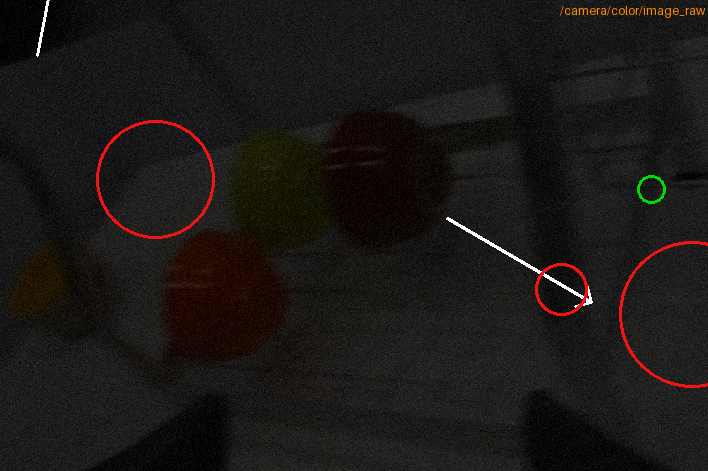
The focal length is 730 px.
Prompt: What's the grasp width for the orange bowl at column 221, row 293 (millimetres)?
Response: Roughly 98 mm.

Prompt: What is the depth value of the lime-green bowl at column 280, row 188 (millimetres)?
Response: Roughly 602 mm.

